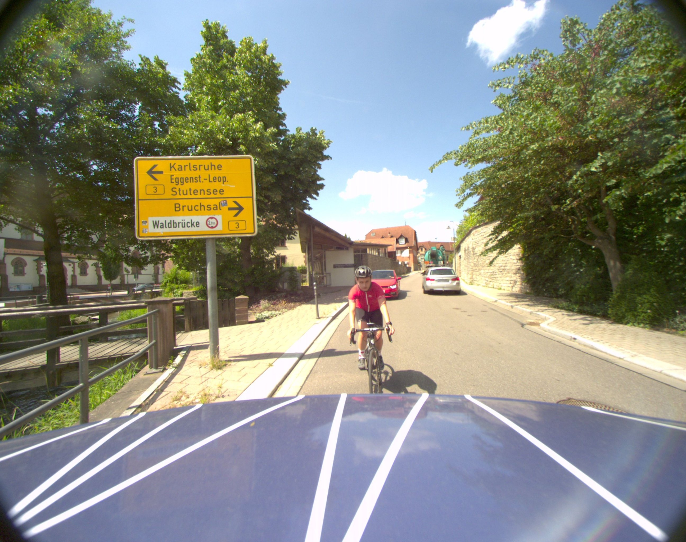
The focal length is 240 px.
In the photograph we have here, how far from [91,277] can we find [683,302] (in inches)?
2766

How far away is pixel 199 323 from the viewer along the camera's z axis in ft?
19.8

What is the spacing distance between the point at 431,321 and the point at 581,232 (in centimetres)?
511

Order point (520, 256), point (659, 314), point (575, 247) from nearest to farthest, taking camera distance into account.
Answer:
point (659, 314) < point (575, 247) < point (520, 256)

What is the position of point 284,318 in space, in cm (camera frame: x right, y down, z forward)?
(-191, 143, 775)

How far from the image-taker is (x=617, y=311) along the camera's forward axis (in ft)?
18.2

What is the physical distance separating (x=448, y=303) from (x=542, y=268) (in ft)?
12.3

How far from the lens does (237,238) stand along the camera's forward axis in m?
3.67

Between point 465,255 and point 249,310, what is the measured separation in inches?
704

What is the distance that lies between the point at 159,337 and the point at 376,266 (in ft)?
74.5

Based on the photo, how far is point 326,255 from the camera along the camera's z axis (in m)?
19.6

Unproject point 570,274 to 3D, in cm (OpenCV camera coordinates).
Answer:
(725, 3, 771)

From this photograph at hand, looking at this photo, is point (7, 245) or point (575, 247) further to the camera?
point (7, 245)

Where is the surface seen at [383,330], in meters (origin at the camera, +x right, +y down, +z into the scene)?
(0.43, 0.63, 2.67)

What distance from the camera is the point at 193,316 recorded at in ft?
19.6

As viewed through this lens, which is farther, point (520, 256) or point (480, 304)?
point (520, 256)

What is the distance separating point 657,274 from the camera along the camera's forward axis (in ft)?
20.1

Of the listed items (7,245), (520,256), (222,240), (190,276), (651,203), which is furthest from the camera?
(7,245)

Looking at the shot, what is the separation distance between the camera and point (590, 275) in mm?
7022

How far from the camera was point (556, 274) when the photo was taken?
9.03m

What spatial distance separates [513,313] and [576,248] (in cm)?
275

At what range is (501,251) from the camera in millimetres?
9142

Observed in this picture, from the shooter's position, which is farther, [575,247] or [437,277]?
[437,277]
